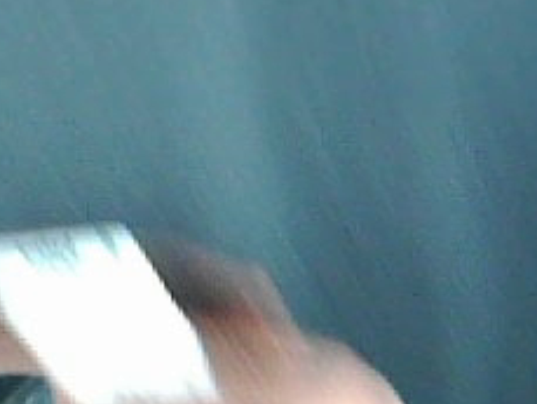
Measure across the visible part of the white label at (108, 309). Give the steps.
Real span ≈ 3.3 cm
Opposite edges: (33, 358), (157, 278)
Span in pixels = √((157 - 33)² + (358 - 278)²) = 148 px
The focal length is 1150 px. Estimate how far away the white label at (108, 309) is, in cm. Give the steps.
Depth = focal length · real span / span in pixels = 1150 · 3.3 / 148 = 25.6 cm
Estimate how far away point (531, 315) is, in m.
0.339
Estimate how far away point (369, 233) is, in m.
0.304
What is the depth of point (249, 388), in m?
0.270
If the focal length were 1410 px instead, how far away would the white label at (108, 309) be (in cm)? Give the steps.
Depth = focal length · real span / span in pixels = 1410 · 3.3 / 148 = 31.4 cm
